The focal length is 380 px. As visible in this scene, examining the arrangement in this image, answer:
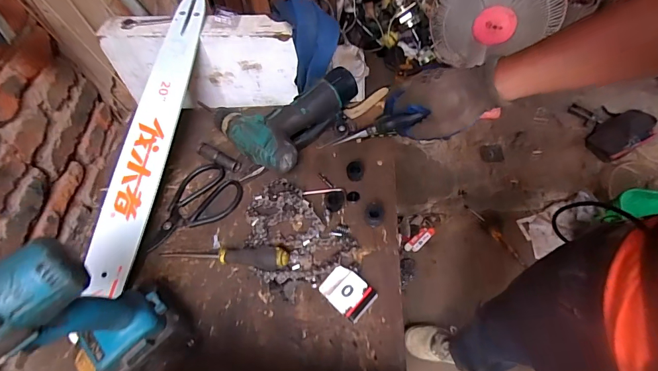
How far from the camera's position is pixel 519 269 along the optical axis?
4.290 feet

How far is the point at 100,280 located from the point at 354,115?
438 millimetres

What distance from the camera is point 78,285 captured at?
0.30 meters

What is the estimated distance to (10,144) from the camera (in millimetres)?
645

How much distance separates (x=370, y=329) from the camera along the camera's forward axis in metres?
0.47

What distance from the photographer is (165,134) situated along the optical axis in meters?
0.56

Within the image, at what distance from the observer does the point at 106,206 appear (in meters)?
0.54

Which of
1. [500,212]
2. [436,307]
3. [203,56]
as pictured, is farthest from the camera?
[500,212]

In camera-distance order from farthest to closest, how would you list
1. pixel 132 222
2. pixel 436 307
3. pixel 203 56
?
pixel 436 307, pixel 203 56, pixel 132 222

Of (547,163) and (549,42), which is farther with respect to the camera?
(547,163)

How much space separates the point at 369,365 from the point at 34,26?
0.84 metres

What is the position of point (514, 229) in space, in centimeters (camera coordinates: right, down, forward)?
(68.9, 16.4, 140.1)

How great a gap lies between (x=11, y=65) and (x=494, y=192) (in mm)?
1425

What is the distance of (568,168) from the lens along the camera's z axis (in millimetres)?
1443

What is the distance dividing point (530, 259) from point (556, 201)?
259 mm

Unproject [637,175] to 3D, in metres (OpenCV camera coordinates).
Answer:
(1.135, -0.038, 1.385)

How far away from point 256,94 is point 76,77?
16.96 inches

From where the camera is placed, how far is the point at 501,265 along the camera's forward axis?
1.32 metres

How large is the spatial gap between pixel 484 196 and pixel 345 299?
3.627ft

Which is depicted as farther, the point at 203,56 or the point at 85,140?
the point at 85,140

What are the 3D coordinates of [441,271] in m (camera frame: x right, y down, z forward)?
(0.400, 0.306, 1.341)

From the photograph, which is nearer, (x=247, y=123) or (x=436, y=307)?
(x=247, y=123)

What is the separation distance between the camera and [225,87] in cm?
69.3
